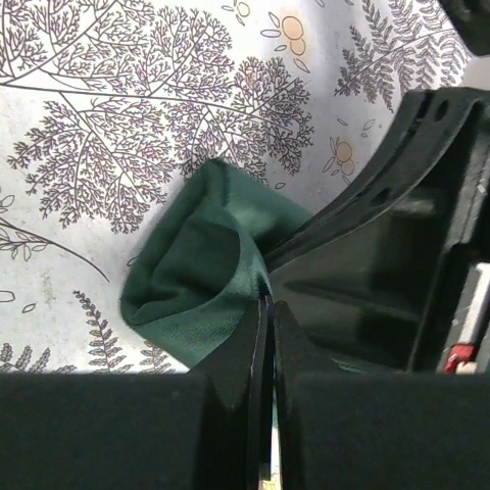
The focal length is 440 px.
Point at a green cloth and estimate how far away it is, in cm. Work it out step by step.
Position in the image: (195, 281)
Endpoints: (158, 345), (258, 181)
Span in pixels = √((258 - 158)² + (345 - 181)²) = 192 px
Actual span ≈ 7.2 cm
Distance from the camera = focal length · actual span / span in pixels = 440 · 7.2 / 192 = 16.5 cm
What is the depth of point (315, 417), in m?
0.03
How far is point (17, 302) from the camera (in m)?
0.14
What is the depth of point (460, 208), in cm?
13.9
